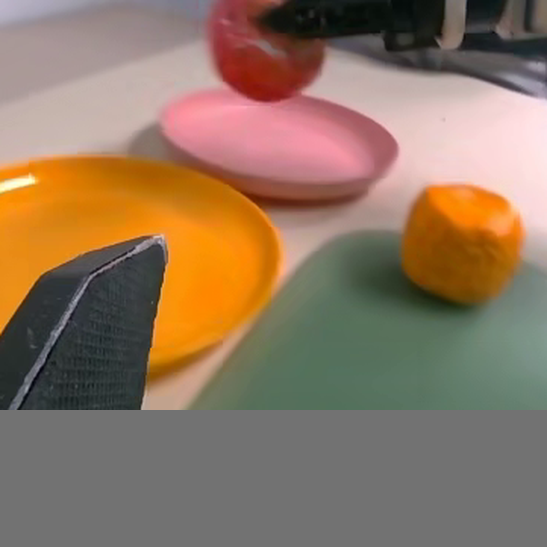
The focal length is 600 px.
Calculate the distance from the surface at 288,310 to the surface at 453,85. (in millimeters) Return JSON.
{"result_mm": 555}
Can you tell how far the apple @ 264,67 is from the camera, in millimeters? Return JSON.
{"result_mm": 360}
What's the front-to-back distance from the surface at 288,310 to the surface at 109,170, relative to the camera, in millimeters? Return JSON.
{"result_mm": 87}
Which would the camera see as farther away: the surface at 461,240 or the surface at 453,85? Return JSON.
{"result": "surface at 453,85"}
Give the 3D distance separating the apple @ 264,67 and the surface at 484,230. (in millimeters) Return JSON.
{"result_mm": 160}
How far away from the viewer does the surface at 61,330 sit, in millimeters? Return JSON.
{"result_mm": 68}
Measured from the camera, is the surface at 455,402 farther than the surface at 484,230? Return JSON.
{"result": false}
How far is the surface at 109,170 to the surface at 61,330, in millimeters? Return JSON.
{"result_mm": 343}
